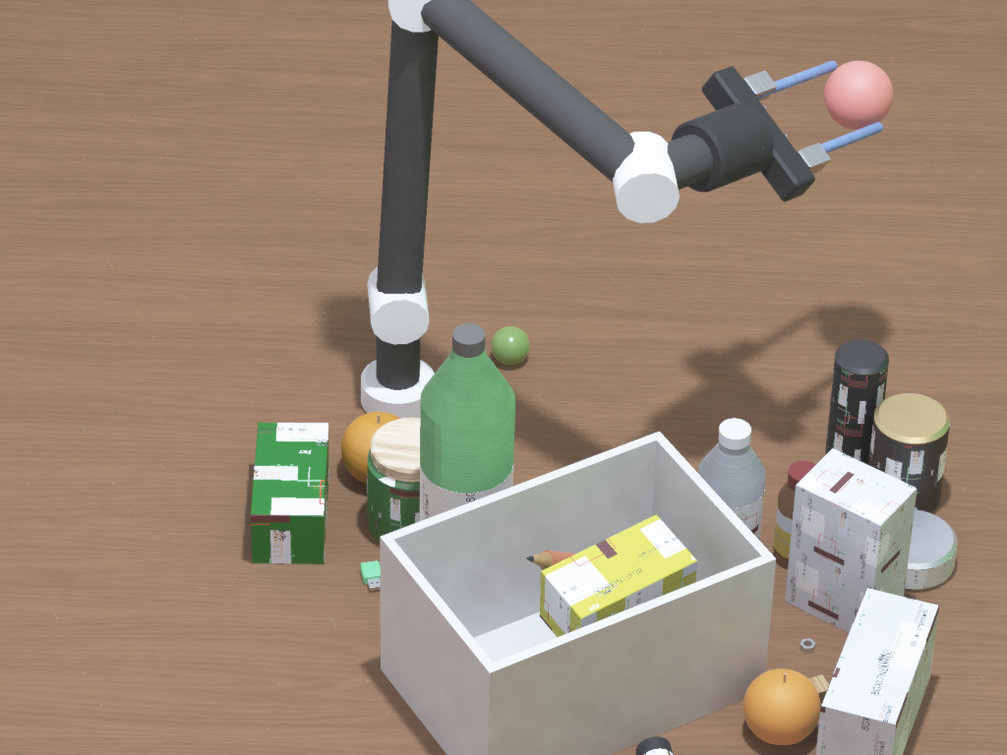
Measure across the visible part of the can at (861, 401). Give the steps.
Real span ≈ 4.7 cm
Edge pixels: (831, 398), (878, 403)
Apparent span = √((878 - 831)² + (403 - 398)²) = 47 px
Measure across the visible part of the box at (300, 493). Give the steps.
Real span ≈ 7.2 cm
Edge pixels: (253, 491), (327, 495)
Apparent span = √((327 - 253)² + (495 - 491)²) = 74 px
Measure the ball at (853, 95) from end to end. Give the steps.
Real span ≈ 6.6 cm
Edge pixels: (825, 105), (890, 83)
Apparent span = √((890 - 825)² + (105 - 83)²) = 69 px
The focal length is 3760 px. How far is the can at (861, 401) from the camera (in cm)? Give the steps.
Depth = focal length × real span / apparent span = 3760 × 4.7 / 47 = 376.0 cm
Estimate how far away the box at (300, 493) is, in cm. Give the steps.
Depth = focal length × real span / apparent span = 3760 × 7.2 / 74 = 365.8 cm
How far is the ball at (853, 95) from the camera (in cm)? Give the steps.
Depth = focal length × real span / apparent span = 3760 × 6.6 / 69 = 359.7 cm
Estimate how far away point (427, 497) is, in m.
3.523
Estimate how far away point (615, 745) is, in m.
3.451
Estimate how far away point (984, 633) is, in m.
3.585
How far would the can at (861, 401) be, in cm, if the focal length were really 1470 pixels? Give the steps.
Depth = focal length × real span / apparent span = 1470 × 4.7 / 47 = 147.0 cm
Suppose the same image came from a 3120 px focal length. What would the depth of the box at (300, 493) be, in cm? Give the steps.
Depth = focal length × real span / apparent span = 3120 × 7.2 / 74 = 303.6 cm
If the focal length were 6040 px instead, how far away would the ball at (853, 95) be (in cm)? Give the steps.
Depth = focal length × real span / apparent span = 6040 × 6.6 / 69 = 577.7 cm
